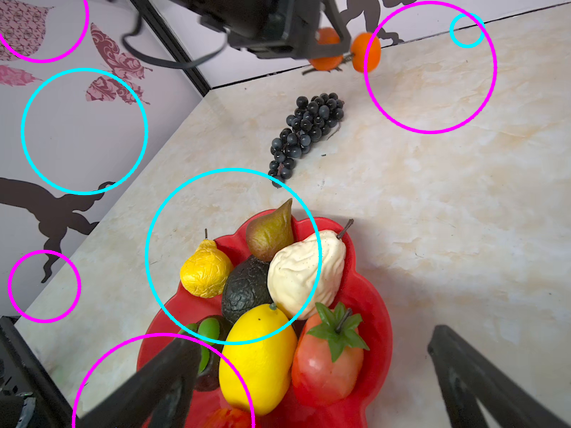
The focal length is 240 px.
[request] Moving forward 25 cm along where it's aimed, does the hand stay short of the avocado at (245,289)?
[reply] nope
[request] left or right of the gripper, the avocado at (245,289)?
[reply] left
